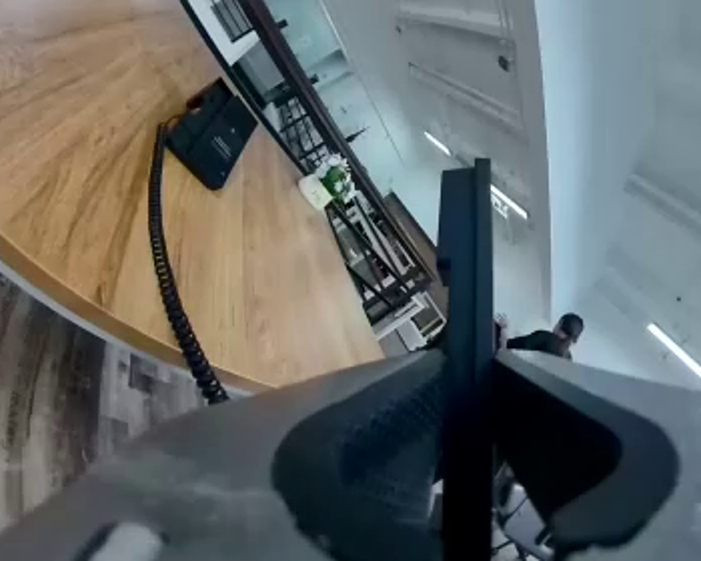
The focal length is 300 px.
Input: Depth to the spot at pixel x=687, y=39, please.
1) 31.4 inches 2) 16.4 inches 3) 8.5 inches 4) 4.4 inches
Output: 1
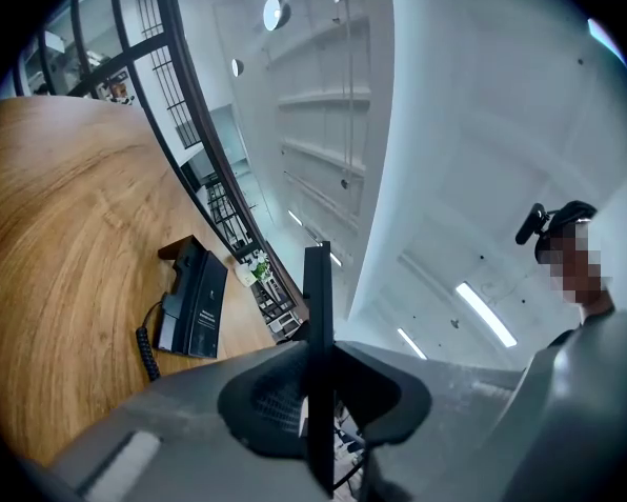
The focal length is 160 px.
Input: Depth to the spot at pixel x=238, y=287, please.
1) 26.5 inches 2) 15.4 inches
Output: 1
